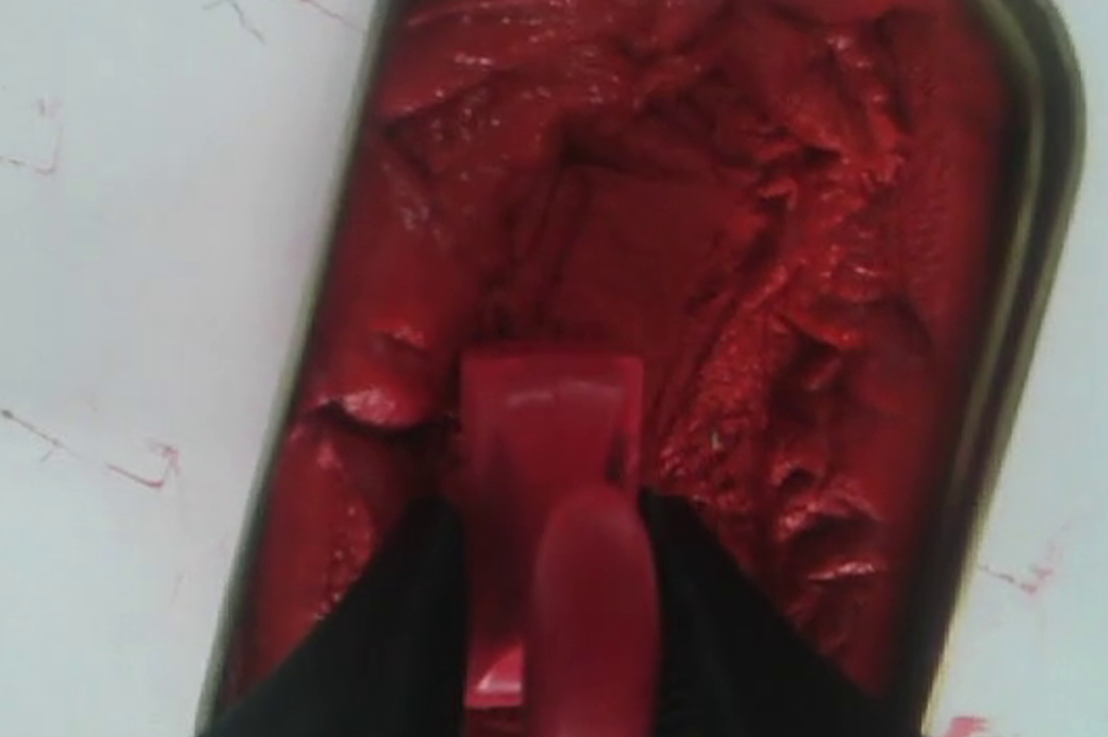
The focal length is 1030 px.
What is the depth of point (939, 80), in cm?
12.0
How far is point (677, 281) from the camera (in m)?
0.120
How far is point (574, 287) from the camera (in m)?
0.120
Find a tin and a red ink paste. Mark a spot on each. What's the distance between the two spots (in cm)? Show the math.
Tin: pixel (1031, 42), depth ≈ 12.3 cm
Red ink paste: pixel (683, 130), depth ≈ 12.0 cm
Gap across the image ≈ 4.3 cm
Depth gap = 12.3 - 12.0 = 0.3 cm
Distance = sqrt(gap across the image^2 + depth gap^2) = sqrt(4.3^2 + 0.3^2) = 4.3 cm
